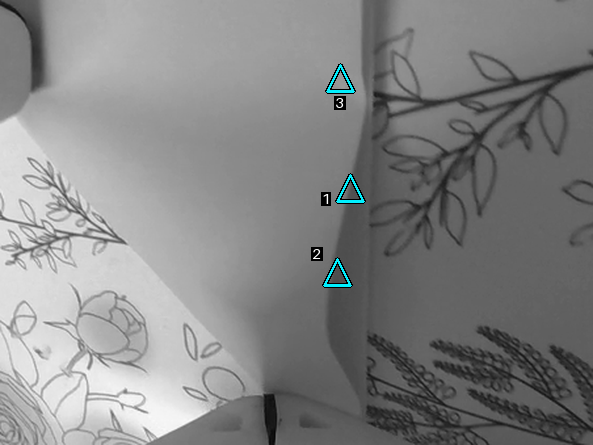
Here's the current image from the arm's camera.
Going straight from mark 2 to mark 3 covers one inch.
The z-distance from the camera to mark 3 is three inches.
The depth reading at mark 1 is three inches.
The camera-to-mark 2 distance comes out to three inches.
